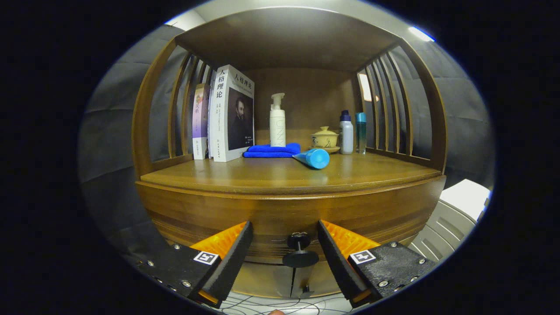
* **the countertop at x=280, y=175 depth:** 185 millimetres.
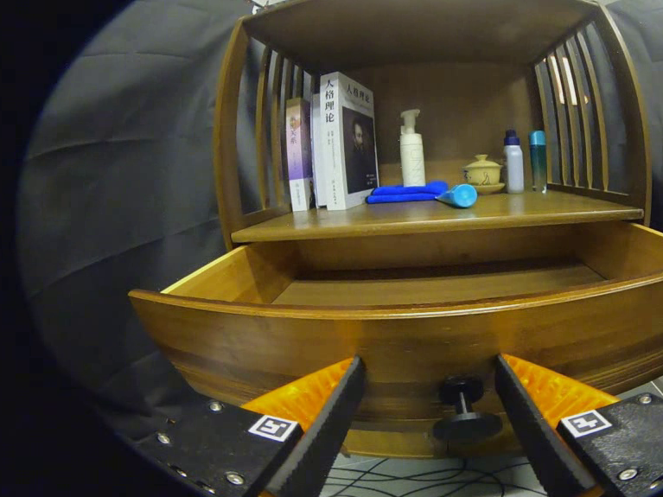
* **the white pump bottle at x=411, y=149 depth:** 477 millimetres.
